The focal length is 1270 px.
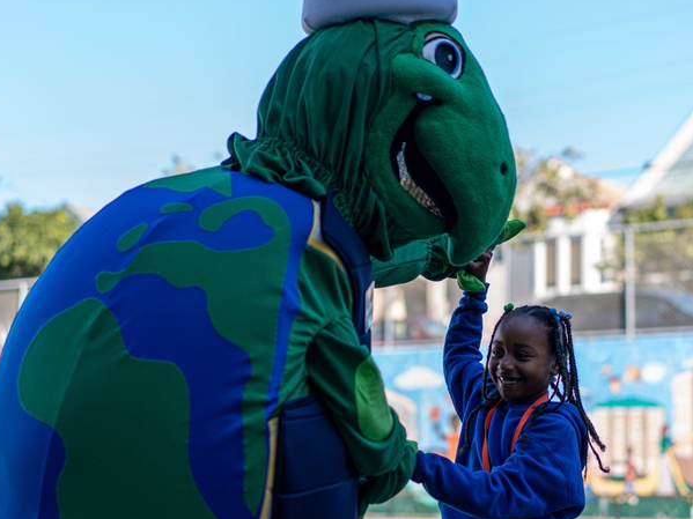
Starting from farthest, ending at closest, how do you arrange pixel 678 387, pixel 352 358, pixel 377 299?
pixel 377 299 → pixel 678 387 → pixel 352 358

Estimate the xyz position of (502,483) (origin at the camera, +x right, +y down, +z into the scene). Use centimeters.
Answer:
(39, 56, 313)

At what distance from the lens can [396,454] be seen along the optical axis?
2489mm

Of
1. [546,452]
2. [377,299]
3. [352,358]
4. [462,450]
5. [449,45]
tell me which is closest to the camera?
[352,358]

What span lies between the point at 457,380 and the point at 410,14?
160cm

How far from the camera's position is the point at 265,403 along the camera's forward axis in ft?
7.66

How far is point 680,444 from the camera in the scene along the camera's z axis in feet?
59.6

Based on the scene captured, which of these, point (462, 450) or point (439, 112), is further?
point (462, 450)

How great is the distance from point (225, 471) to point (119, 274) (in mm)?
437

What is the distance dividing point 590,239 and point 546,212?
1591cm

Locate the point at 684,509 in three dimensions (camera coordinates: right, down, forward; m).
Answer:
(4.87, 3.61, 18.09)

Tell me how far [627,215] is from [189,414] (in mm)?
32679

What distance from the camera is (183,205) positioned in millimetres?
2546

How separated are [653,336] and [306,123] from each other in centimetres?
1648

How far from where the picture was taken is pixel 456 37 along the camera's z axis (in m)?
2.88

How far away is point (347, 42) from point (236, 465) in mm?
979

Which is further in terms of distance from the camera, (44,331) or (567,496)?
(567,496)

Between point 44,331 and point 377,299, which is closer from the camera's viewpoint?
point 44,331

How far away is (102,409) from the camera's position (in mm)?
2323

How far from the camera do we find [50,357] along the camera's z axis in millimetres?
2451

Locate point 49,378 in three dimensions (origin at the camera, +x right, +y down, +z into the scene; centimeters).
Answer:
(-56, 22, 242)

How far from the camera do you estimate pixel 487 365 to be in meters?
3.87

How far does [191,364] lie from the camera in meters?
2.33
